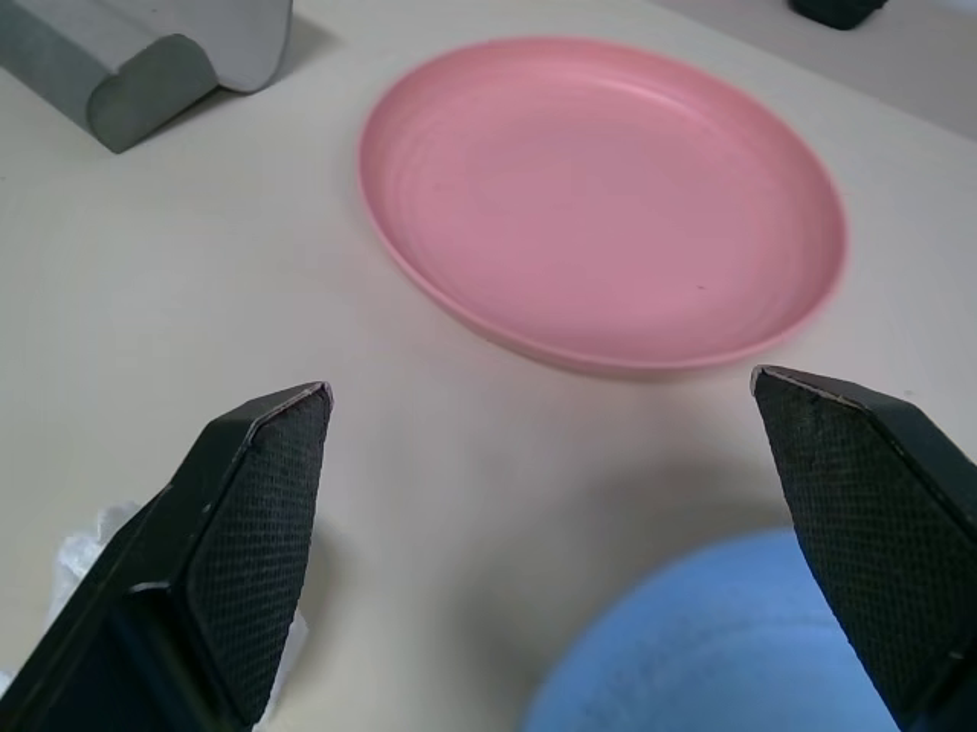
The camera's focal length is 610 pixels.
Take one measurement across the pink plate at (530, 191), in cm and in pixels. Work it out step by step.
Actual size ~ 19.9 cm
Opposite edges: (360, 152), (842, 263)
Size in pixels = sqrt((842 - 360)**2 + (263 - 152)**2) = 495 px
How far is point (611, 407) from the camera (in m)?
0.209
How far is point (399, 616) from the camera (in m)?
0.160
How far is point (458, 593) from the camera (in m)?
0.165
